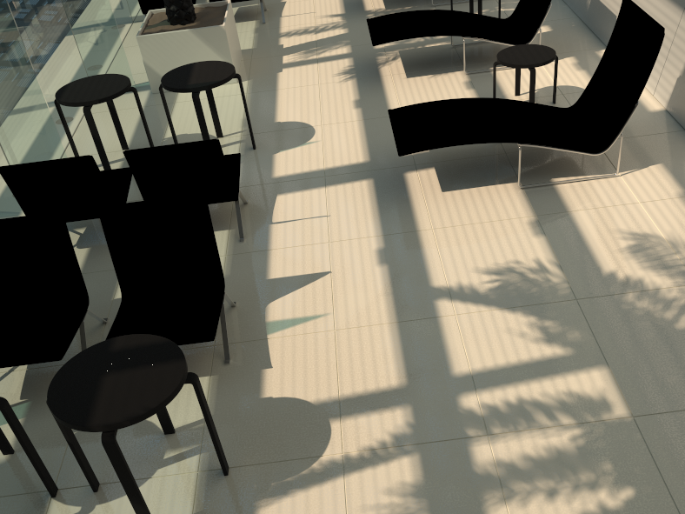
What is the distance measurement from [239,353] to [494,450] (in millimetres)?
1862

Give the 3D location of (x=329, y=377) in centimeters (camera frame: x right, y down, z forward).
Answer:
(-8, 75, 471)

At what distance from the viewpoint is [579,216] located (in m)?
5.93

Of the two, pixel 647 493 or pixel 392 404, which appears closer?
pixel 647 493

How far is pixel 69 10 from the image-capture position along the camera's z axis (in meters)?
9.00

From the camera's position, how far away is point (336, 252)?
593cm

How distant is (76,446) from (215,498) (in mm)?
778

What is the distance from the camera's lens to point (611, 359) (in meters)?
4.52

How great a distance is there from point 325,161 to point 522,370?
339cm

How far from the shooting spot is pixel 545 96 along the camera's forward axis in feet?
26.0

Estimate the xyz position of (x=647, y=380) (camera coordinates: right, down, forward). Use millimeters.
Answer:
(1790, 718, 4328)

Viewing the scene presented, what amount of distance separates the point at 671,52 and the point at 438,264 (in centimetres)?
354

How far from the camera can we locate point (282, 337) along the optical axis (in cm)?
512

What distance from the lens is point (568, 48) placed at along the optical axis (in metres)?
8.97

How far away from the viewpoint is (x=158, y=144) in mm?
8057

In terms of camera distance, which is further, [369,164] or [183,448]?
[369,164]

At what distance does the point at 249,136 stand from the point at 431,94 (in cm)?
198

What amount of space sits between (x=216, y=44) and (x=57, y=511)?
6229 mm

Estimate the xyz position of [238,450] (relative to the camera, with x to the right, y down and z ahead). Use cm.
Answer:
(-60, 110, 427)

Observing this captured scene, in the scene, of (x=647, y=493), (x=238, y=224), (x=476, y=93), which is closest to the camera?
(x=647, y=493)

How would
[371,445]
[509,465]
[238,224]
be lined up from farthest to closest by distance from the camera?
[238,224] > [371,445] > [509,465]

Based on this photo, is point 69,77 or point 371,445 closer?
point 371,445

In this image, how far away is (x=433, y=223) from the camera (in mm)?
6120
